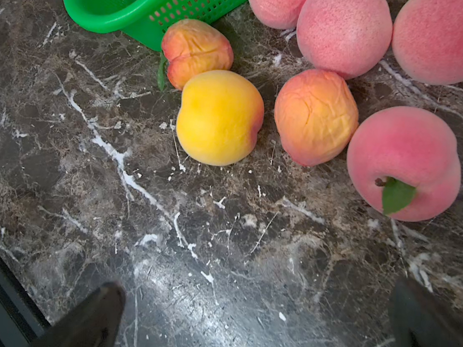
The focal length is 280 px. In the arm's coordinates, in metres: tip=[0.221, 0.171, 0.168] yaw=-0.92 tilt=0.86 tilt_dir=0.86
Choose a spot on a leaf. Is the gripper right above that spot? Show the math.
Leaf: at (398, 196)
Going straight down, the gripper lands at: (305, 270)
Gap right in the image ≈ 0.068 m
Gap up in the image ≈ 0.044 m
Image right, in the arm's axes = (cos(yaw), sin(yaw)) = (cos(-0.92), sin(-0.92)) = (0.606, -0.796)
Image up, in the arm's axes = (-sin(yaw), cos(yaw)) = (0.796, 0.606)
Move = gap right * image right + gap up * image up = 0.068 * (0.606, -0.796) + 0.044 * (0.796, 0.606) = (0.076, -0.027) m
Target = tip + move = (0.221, 0.171) + (0.076, -0.027) = (0.297, 0.144) m
Distance to move = sqrt(0.076^2 + (-0.027)^2) = 0.081 m
Lined up (within 0.02 m)? 0.081 >= 0.02, so no
